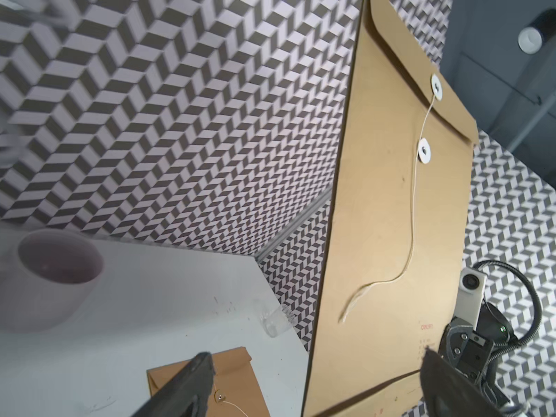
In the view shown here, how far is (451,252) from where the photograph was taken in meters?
0.257

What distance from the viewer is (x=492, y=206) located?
666mm

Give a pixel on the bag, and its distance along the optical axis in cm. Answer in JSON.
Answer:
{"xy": [395, 217], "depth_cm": 18.4}

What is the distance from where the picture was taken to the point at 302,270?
895 millimetres

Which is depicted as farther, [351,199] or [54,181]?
[54,181]

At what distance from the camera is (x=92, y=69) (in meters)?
0.365

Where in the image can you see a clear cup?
(278,320)

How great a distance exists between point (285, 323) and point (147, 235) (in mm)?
437

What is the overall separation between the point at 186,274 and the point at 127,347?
225mm

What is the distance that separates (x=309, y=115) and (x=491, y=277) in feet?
2.272

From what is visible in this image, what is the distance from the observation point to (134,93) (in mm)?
408

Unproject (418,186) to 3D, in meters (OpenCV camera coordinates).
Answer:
(0.130, -0.019, 0.202)

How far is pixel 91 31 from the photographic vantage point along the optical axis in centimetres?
33.8

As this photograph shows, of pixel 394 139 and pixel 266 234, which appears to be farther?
pixel 266 234

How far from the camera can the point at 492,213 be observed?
0.662m

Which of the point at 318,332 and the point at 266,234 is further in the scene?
the point at 266,234

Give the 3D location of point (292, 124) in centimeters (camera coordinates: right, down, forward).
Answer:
(4.3, -19.4, 59.4)

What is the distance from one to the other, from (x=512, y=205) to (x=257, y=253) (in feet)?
2.887

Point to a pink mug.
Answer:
(56,281)

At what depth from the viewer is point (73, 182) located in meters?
0.459
